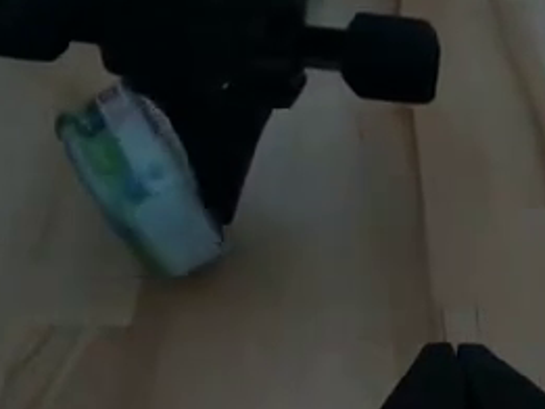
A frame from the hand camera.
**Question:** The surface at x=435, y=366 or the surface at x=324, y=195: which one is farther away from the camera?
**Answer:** the surface at x=324, y=195

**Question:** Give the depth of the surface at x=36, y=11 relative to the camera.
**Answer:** 27.4 cm

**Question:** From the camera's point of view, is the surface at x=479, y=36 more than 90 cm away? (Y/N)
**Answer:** N

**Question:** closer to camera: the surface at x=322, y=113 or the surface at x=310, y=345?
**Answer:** the surface at x=310, y=345

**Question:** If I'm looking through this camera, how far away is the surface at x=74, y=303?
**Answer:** 32.4 cm

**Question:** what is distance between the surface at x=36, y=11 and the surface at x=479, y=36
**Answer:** 29.9 cm

